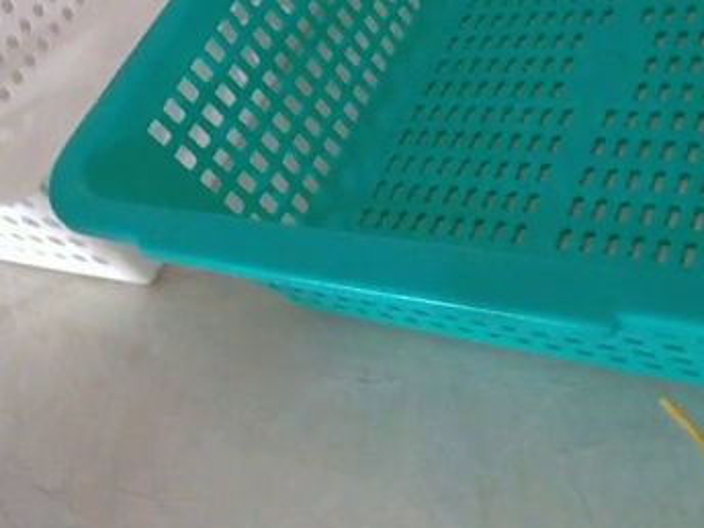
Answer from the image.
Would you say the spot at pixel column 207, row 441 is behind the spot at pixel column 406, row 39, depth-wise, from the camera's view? no
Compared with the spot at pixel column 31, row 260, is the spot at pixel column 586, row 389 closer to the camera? yes
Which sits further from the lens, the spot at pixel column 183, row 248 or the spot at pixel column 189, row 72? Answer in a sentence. The more distant is the spot at pixel column 189, row 72.
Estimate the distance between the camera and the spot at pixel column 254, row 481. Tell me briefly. 0.297 meters, roughly.
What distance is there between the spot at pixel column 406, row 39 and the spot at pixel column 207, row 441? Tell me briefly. roughly 0.208 meters
